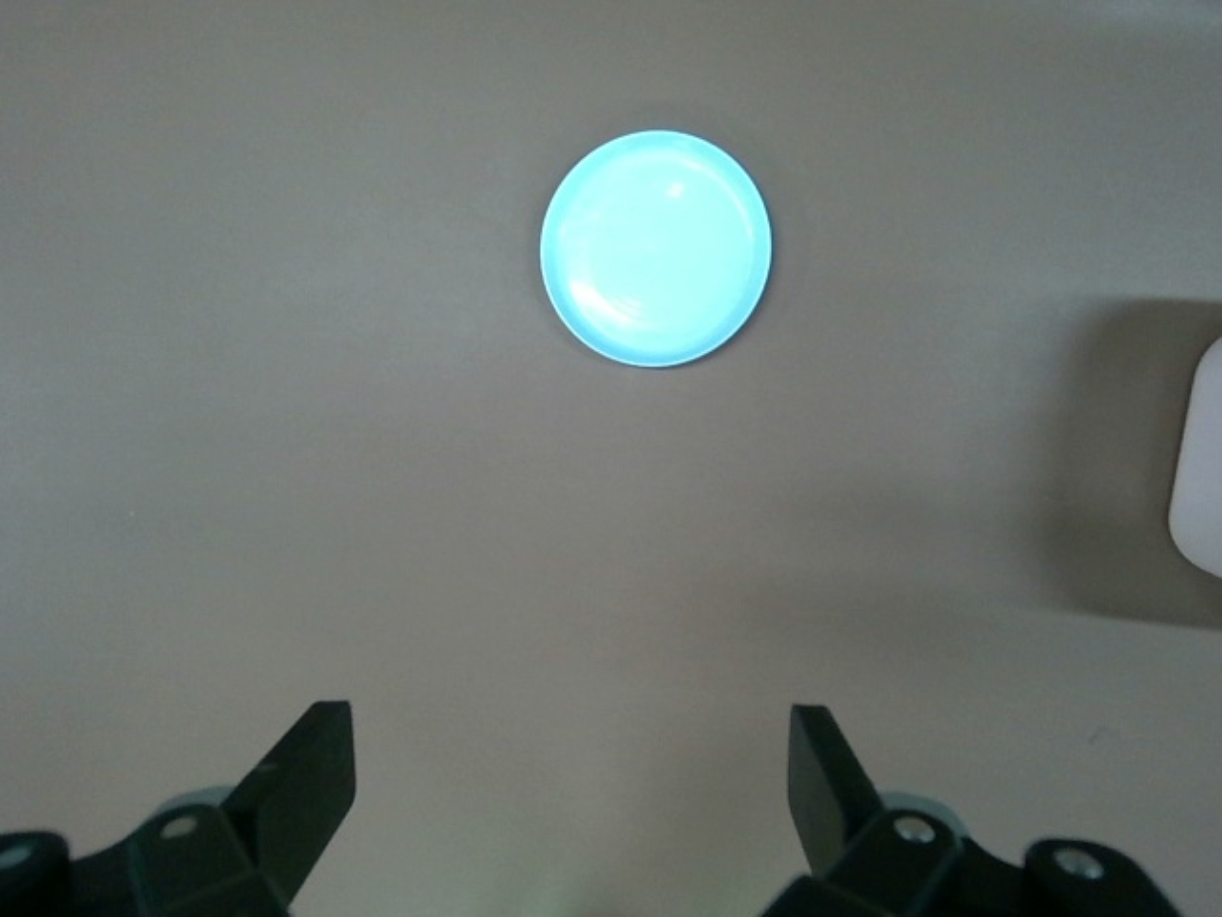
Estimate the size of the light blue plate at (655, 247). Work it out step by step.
Physical size: about 18.5 cm
Edges: (655, 132), (655, 365)
Apparent size = 365 - 132 = 233 px
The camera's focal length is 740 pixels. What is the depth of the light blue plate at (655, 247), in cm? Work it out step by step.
Depth = focal length * physical size / apparent size = 740 * 18.5 / 233 = 58.8 cm
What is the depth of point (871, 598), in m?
0.627
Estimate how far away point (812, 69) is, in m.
0.582
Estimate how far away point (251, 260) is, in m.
0.650
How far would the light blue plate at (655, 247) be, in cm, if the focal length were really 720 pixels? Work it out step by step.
Depth = focal length * physical size / apparent size = 720 * 18.5 / 233 = 57.2 cm
